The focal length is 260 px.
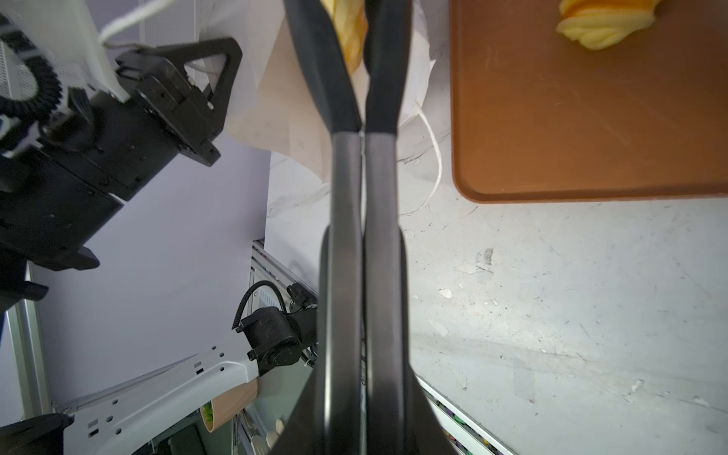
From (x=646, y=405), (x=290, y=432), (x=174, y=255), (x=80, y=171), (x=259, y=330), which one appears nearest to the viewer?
(x=290, y=432)

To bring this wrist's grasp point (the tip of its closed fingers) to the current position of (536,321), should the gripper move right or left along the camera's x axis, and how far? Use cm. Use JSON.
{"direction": "right", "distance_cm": 18.1}

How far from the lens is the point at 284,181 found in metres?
0.57

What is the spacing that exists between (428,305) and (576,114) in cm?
24.8

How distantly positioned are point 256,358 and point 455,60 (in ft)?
1.49

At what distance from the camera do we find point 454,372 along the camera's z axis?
322mm

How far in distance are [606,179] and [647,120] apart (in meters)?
0.05

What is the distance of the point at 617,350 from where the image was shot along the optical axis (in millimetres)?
220

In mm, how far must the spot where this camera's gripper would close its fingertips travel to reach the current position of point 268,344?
345

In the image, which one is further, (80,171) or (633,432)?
(633,432)

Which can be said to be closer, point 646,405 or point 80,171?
point 80,171

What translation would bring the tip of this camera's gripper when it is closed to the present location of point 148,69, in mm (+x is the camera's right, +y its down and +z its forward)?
(-135, -141, 70)

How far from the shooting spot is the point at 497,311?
284 mm

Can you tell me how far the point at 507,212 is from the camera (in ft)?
0.89

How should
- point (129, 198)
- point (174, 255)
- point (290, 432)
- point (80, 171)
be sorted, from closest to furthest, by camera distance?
point (290, 432) < point (80, 171) < point (129, 198) < point (174, 255)

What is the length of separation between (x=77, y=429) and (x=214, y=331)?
42.9 centimetres

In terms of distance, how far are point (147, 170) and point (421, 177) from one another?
0.28 metres

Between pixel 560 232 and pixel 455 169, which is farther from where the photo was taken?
pixel 455 169

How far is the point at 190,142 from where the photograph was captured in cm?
18.6

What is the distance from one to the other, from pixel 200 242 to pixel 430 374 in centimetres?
56.0

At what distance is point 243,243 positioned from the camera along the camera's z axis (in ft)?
2.25

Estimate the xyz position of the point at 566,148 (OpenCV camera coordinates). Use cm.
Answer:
(18.8, -6.1, 23.2)

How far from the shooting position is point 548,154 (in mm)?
242

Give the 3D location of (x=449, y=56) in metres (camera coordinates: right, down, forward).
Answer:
(0.102, -0.174, 0.289)

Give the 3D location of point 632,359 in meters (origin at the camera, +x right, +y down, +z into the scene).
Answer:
(0.229, 0.109, 0.214)

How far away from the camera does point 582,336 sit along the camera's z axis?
0.772 ft

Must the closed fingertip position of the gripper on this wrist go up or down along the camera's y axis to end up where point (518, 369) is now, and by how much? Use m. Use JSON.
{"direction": "down", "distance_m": 0.099}
